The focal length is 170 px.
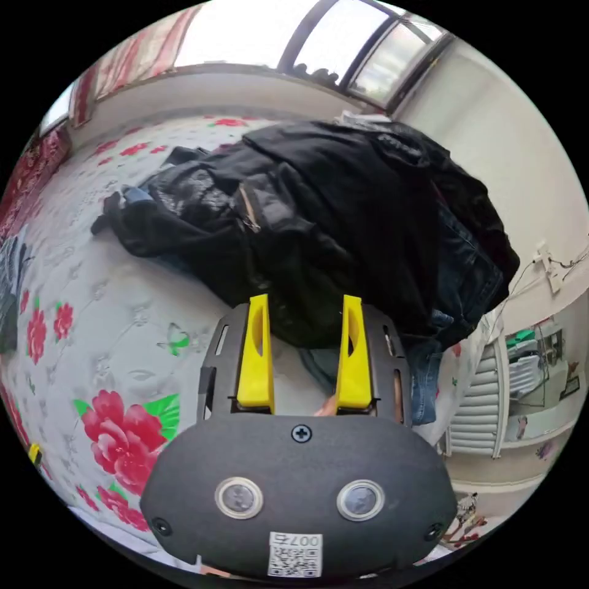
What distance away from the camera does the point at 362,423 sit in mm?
44

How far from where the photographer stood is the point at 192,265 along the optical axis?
26.7cm
